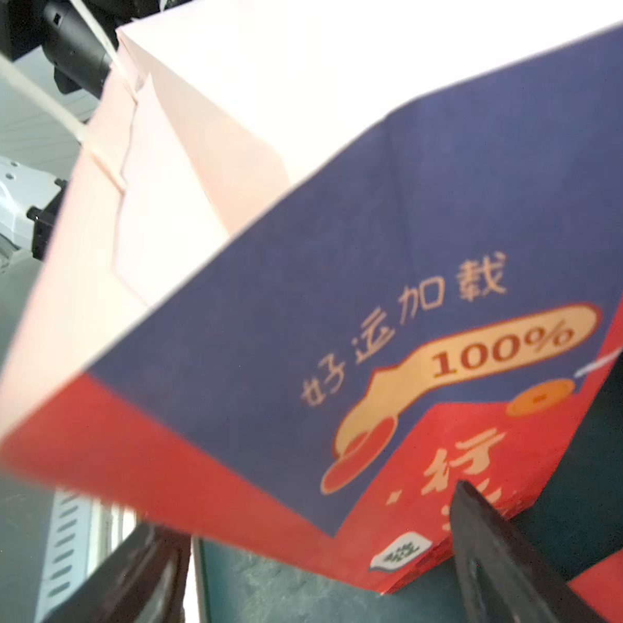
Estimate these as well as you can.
Q: How far is the bag seen at (x=365, y=239) from the end effector fingertips?
A: 7.2 cm.
